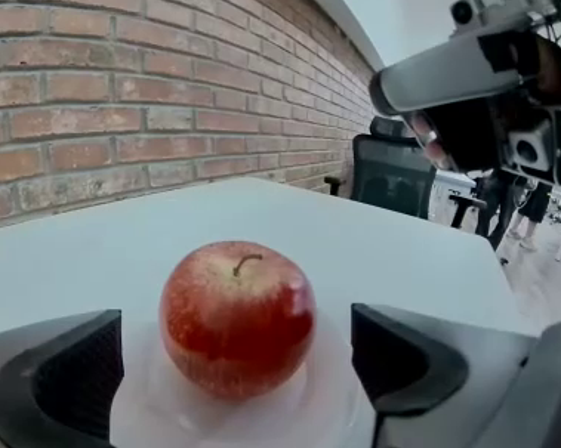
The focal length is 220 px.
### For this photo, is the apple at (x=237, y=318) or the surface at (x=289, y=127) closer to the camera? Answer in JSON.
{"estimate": "apple at (x=237, y=318)"}

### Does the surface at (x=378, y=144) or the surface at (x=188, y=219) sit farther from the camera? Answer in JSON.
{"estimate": "surface at (x=378, y=144)"}

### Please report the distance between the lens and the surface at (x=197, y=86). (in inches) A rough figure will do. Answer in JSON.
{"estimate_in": 17}

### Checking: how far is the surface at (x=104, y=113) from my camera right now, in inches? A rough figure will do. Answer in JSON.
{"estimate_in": 11}

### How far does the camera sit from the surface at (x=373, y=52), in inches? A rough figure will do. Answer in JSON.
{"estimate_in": 43}

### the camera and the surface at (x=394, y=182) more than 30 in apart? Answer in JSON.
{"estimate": true}

